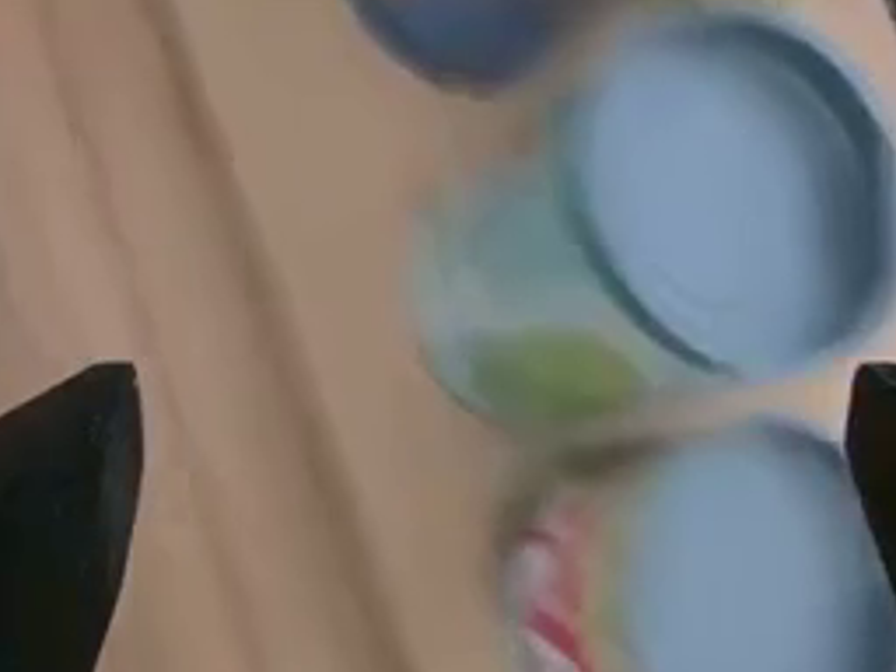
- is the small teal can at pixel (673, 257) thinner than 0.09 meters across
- Yes
